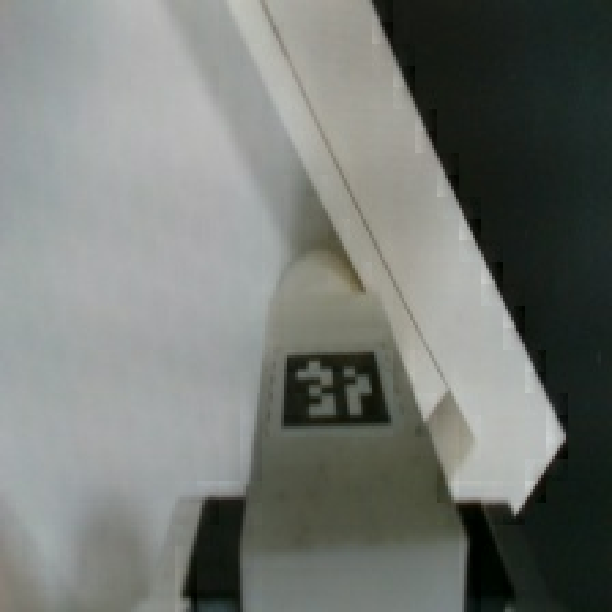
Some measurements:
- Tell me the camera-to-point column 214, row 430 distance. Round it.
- 0.16 meters.
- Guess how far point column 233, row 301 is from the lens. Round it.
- The camera is 0.15 meters from point column 233, row 301.
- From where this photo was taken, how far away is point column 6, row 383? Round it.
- About 0.15 meters from the camera.
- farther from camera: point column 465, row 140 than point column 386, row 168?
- yes
